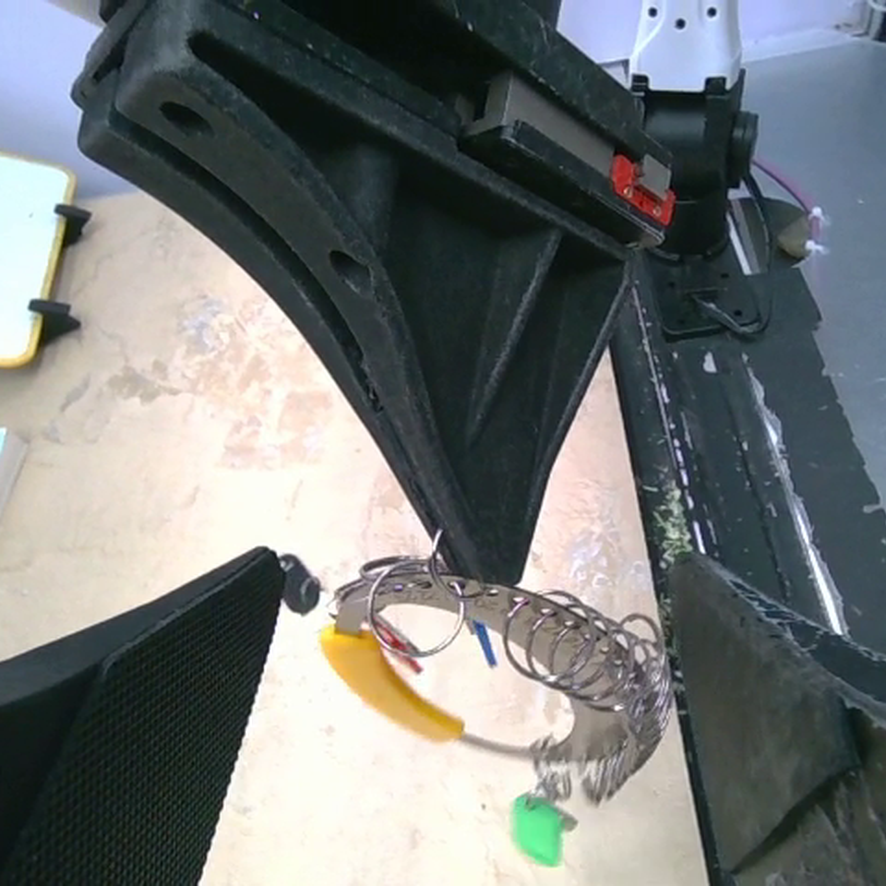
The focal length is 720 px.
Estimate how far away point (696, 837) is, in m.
0.350
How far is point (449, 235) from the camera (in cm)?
13.8
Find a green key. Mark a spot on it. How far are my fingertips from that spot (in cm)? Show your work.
Where the fingertips would meet: at (475, 570), depth ≈ 14.8 cm
Green key: at (536, 820), depth ≈ 36.4 cm
Forward = object depth − fingertip depth = 36.4 − 14.8 = 21.6 cm
Right of the fingertips ≈ 1.9 cm
Down from the fingertips ≈ 16.4 cm
Straight-line distance = √(forward² + right² + down²) = √(21.6² + 1.9² + 16.4²) = 27.2 cm
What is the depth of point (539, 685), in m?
0.403
